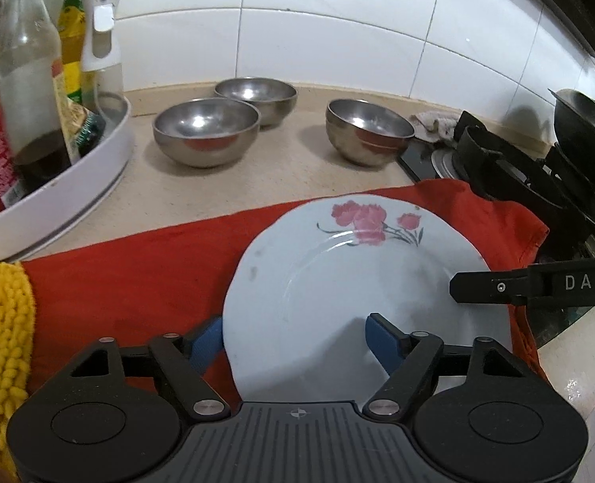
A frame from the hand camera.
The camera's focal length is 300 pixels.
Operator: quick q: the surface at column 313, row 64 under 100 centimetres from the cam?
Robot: yes
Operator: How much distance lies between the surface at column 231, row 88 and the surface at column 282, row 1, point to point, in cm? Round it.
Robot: 17 centimetres
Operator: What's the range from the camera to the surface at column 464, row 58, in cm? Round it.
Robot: 46 centimetres
